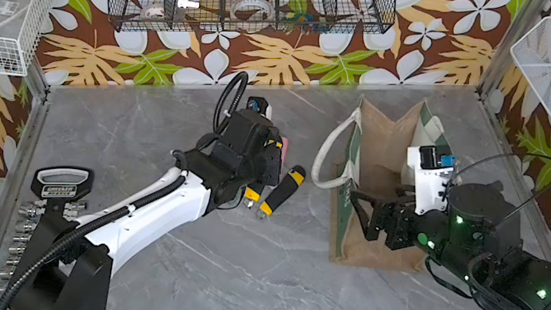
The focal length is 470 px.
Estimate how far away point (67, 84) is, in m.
1.256
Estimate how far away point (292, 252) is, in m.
0.940
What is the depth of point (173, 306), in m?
0.877
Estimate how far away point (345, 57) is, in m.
1.183
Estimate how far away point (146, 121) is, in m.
1.158
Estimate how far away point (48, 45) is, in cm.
114.7
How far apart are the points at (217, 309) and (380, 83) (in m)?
0.747
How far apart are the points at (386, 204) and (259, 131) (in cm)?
20.2
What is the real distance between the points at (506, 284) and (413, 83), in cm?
79.9
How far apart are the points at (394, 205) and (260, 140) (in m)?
0.206
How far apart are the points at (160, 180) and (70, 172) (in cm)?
53.9
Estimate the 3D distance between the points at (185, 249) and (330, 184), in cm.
32.5
